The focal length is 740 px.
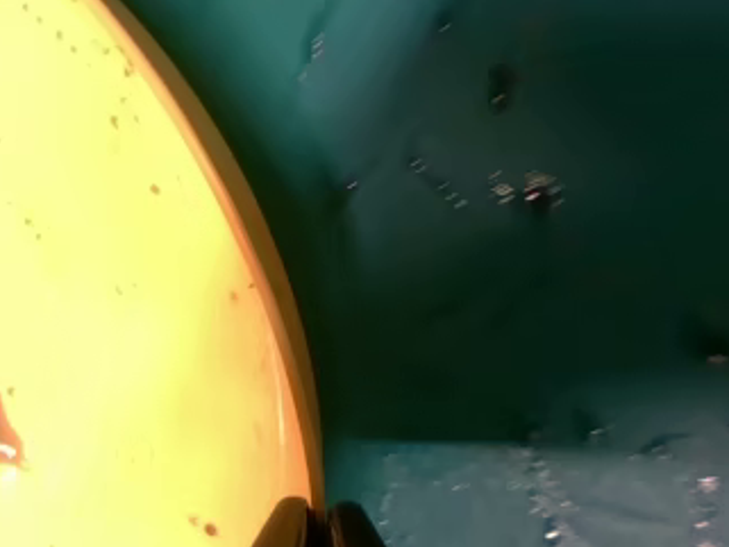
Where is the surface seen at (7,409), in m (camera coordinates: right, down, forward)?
(-0.065, 0.025, 0.130)

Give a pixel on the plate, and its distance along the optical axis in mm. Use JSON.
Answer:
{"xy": [7, 182], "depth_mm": 114}

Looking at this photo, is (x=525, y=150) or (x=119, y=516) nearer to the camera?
(x=525, y=150)

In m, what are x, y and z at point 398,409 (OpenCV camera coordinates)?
(0.005, 0.020, 0.107)

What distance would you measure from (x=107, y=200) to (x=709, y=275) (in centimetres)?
8.2

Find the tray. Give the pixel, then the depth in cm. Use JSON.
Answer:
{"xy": [689, 205], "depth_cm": 8.7}

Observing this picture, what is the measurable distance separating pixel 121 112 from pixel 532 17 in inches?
2.23

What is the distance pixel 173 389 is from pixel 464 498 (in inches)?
1.83

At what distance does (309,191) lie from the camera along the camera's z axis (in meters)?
0.102

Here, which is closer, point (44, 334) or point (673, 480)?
point (673, 480)

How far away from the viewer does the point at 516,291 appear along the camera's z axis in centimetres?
9.7

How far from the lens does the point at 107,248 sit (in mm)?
110

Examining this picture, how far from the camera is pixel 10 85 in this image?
0.355ft

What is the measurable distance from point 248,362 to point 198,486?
0.025m

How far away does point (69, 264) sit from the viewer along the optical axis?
11.4 cm

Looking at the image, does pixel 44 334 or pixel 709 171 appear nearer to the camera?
pixel 709 171

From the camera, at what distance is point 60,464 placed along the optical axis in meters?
0.129

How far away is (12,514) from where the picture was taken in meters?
0.138

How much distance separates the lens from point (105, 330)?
116mm
